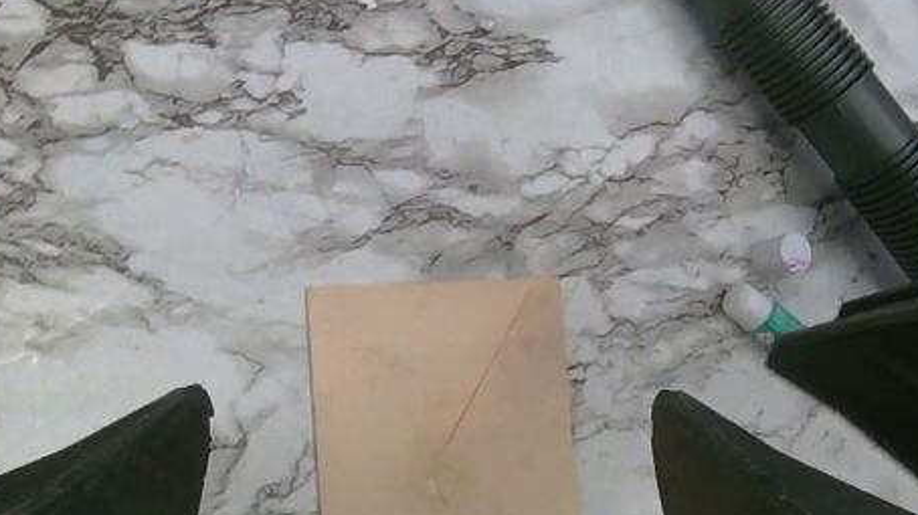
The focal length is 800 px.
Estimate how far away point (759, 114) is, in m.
0.410
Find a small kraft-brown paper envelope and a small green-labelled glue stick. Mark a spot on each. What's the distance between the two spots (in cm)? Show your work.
Small kraft-brown paper envelope: pixel (443, 394), depth ≈ 33.1 cm
Small green-labelled glue stick: pixel (749, 307), depth ≈ 37.5 cm
Gap in the image plane ≈ 14.8 cm
Depth gap = 37.5 - 33.1 = 4.4 cm
Distance = √(gap in the image plane² + depth gap²) = √(14.8² + 4.4²) = 15.4 cm
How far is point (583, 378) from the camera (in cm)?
35.7
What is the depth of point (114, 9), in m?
0.295
